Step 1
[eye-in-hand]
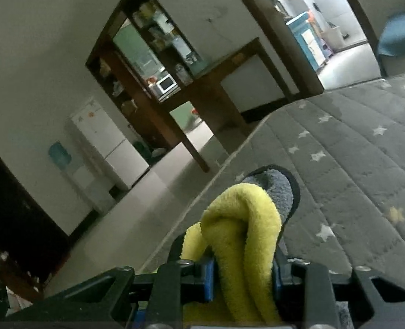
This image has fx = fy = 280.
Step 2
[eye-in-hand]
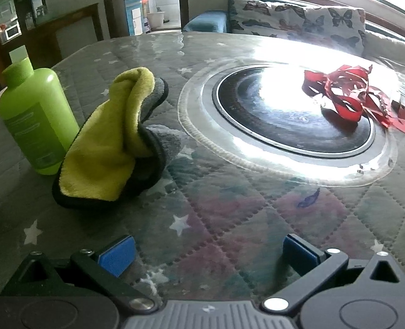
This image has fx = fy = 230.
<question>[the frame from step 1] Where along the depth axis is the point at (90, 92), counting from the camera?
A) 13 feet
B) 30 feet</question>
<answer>A) 13 feet</answer>
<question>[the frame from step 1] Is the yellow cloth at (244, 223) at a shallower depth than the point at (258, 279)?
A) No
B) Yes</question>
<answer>A) No</answer>
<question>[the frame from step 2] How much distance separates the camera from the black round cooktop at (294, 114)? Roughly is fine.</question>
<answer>1 foot.</answer>
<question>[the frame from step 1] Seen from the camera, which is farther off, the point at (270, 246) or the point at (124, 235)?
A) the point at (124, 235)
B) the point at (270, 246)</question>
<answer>A) the point at (124, 235)</answer>
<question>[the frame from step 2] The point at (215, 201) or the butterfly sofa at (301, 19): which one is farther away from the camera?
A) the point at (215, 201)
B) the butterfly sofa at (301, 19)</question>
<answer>B) the butterfly sofa at (301, 19)</answer>
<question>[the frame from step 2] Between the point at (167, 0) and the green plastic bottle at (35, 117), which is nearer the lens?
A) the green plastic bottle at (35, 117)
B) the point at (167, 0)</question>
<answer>A) the green plastic bottle at (35, 117)</answer>
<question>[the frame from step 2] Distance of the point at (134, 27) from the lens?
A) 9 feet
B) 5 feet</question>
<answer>A) 9 feet</answer>
